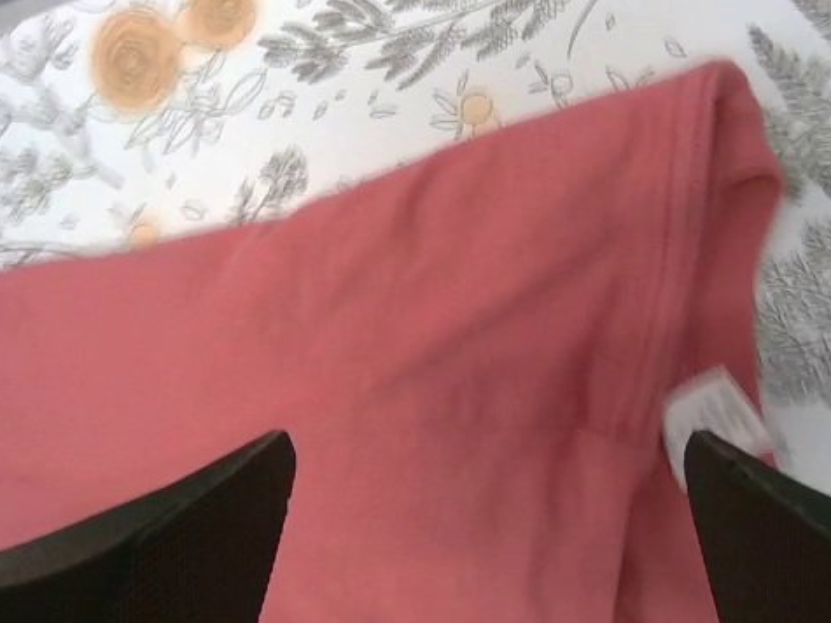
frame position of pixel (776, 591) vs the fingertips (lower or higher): Lower.
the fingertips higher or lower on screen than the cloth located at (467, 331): Lower.
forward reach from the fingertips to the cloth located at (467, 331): 77 millimetres.
